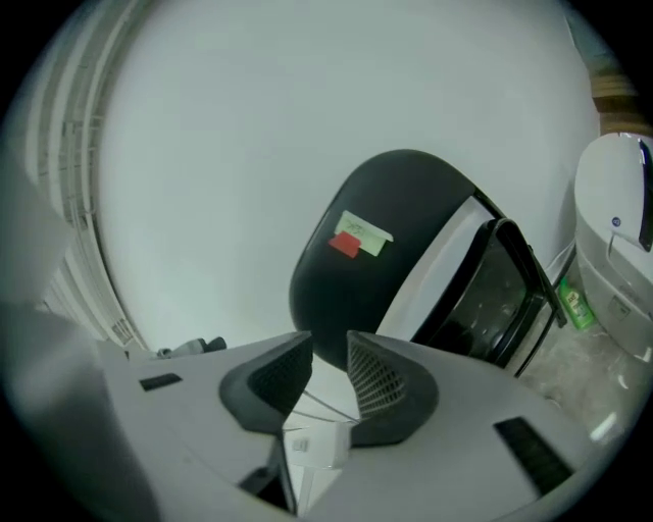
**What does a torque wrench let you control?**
How tightly a bolt is turned

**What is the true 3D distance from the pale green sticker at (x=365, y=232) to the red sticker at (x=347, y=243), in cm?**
about 3.5 centimeters

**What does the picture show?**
A wide-angle view from a gripper shows a chair-like black object with small notes on it, in front of a plain pale surface, with a white appliance-like object at the right.

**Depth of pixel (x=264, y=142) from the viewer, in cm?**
about 27.1 centimeters

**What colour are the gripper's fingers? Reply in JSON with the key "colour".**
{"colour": "dark grey"}

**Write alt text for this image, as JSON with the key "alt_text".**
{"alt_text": "Fisheye view past two dark gripper fingers toward a black chair by a pale wall"}

